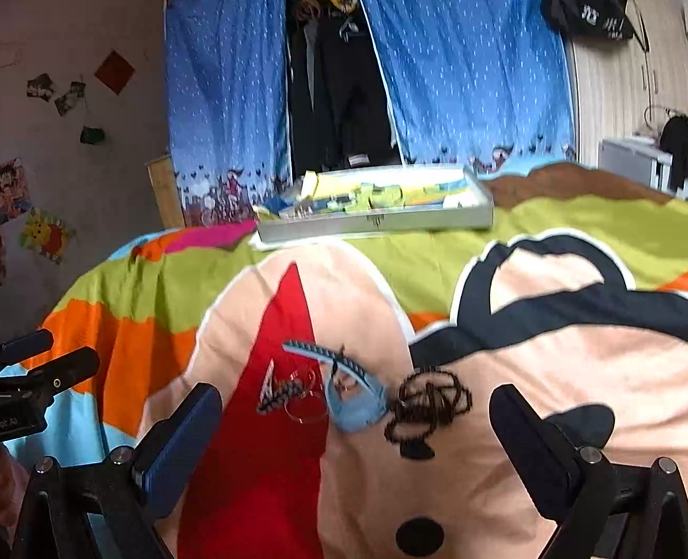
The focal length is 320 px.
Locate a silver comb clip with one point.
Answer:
(278, 393)

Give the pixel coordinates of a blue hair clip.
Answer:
[355,396]

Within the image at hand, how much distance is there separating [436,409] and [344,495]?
0.12 m

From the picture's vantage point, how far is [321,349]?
280 mm

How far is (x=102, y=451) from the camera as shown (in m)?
0.22

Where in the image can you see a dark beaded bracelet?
(427,404)

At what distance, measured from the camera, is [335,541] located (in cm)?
15.6

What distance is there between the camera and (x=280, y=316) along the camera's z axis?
398 mm

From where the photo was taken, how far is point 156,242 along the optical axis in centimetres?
75.6

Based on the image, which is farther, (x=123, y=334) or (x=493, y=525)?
(x=123, y=334)

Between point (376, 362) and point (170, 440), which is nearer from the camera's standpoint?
point (170, 440)

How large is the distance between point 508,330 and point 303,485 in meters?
0.25

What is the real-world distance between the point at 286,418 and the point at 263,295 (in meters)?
0.18

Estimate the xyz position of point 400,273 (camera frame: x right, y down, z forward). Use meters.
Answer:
(0.068, -0.007, 0.386)

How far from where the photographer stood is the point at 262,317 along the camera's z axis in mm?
398

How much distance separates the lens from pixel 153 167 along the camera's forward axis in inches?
60.44

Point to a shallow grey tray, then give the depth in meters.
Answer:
[376,223], 0.436 meters

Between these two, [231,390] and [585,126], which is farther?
[585,126]

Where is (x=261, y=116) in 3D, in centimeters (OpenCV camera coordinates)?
(-31.5, -62.3, 108.6)

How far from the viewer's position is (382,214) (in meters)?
0.42

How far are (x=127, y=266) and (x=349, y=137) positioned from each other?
0.89 m
